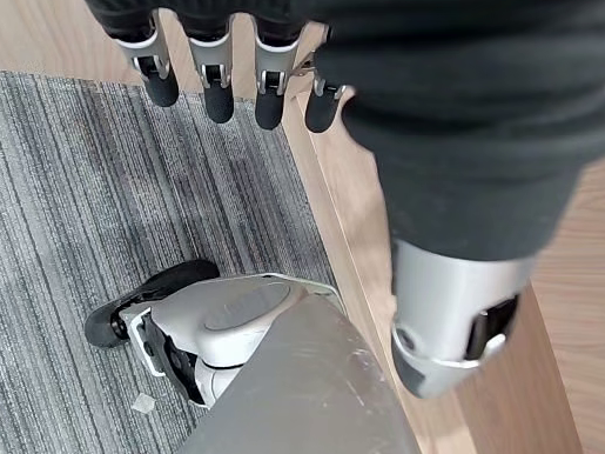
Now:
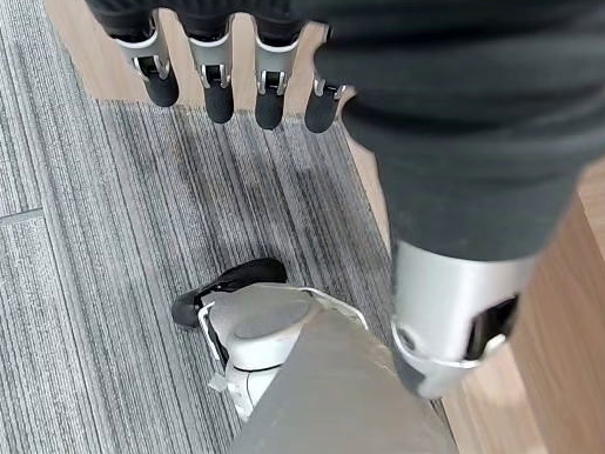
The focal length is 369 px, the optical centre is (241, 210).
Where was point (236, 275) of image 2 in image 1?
[162, 283]
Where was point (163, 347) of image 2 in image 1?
[76, 371]
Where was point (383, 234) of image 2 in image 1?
[321, 228]
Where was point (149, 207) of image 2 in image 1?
[52, 205]
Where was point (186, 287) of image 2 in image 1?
[102, 299]
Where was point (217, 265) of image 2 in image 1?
[141, 271]
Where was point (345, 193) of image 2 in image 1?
[282, 185]
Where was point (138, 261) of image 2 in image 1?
[39, 272]
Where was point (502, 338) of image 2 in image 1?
on the gripper
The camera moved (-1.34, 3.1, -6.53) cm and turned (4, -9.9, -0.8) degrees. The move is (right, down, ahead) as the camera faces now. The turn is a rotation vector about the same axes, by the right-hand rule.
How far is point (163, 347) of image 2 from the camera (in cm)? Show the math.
Match in image 1: (76, 371)
Lens distortion: small
With the camera's turn undone = (76, 371) rotated by (-4, 9.9, 0.8) degrees = (141, 390)
Parallax in y = 390 - 347 = 43 px
Pixels from centre = 390 - 210 = 180 px
Depth = (focal length · move down - pixels from centre · move ahead) / parallax = (369 · 3.1 - 180 · (-6.53)) / 43 = (1143.9 - (-1175.4)) / 43 = 2319.3 / 43 = 53.9 cm
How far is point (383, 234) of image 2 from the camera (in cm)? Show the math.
Match in image 1: (321, 228)
Lens distortion: small
With the camera's turn undone = (321, 228) rotated by (-4, 9.9, 0.8) degrees = (391, 257)
Parallax in y = 257 - 234 = 23 px
Pixels from centre = 257 - 210 = 47 px
Depth = (focal length · move down - pixels from centre · move ahead) / parallax = (369 · 3.1 - 47 · (-6.53)) / 23 = (1143.9 - (-306.91)) / 23 = 1450.81 / 23 = 63.1 cm
